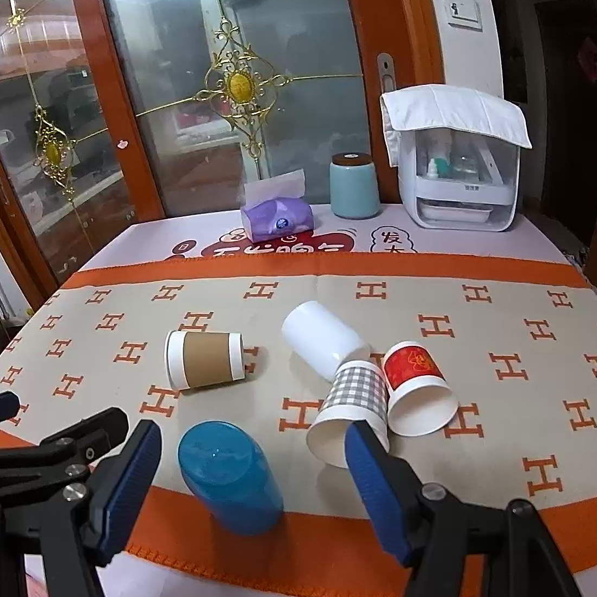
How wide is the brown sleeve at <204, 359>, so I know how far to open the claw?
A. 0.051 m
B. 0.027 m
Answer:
A
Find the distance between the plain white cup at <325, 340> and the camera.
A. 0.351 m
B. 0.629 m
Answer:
A
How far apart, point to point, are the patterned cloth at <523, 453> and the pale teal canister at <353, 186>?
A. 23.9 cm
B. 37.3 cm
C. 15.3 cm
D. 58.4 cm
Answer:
D
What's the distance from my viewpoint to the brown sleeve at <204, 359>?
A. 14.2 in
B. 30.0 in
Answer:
A
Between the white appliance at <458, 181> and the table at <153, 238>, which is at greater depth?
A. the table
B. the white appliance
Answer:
A
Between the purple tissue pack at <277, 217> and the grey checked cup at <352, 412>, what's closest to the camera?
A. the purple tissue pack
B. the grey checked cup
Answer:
B
